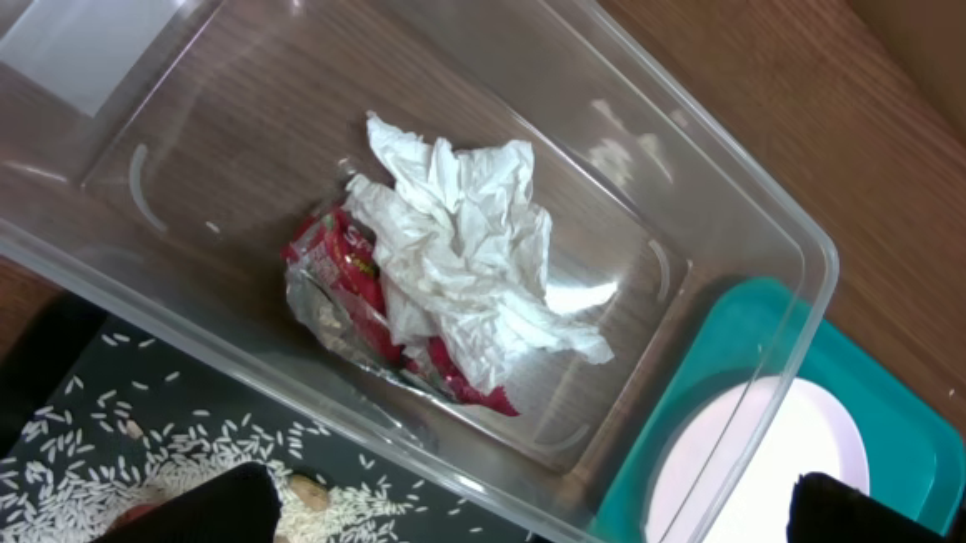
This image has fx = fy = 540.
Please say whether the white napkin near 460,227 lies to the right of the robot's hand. Nope.
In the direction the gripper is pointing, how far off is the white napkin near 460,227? 7.3 inches.
